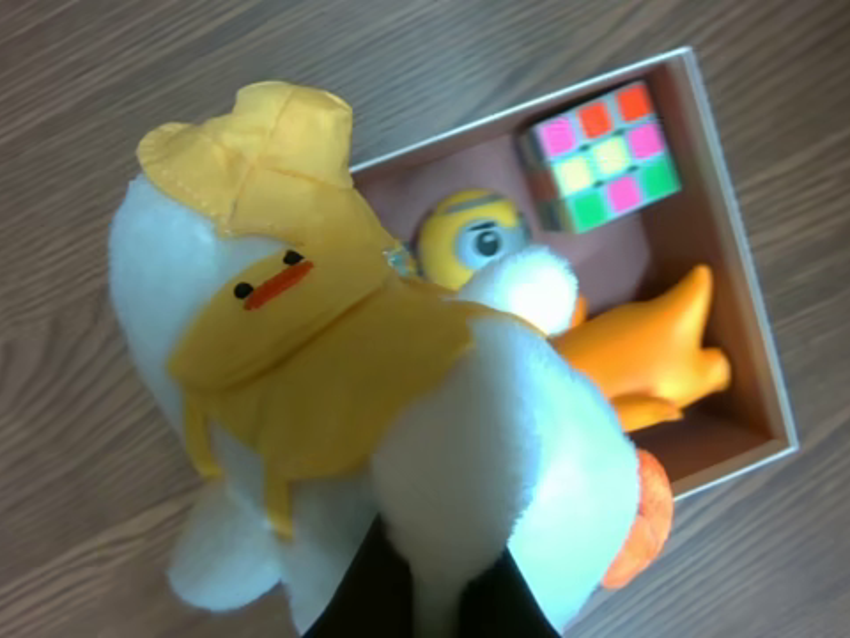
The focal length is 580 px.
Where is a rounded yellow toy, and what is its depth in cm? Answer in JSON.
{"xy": [475, 231], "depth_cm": 27.7}
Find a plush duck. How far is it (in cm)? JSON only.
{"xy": [440, 413], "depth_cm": 8.0}
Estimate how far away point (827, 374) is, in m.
0.365
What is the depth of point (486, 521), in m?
0.074
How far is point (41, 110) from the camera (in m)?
0.302
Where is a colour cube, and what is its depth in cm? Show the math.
Location: (592, 151)
Edge pixels: (575, 108), (618, 216)
Size in pixels = √((618 − 575)² + (216 − 108)²) = 116 px
Actual size ≈ 5.6 cm
Distance from the camera = focal length × actual size / size in pixels = 580 × 5.6 / 116 = 28.0 cm
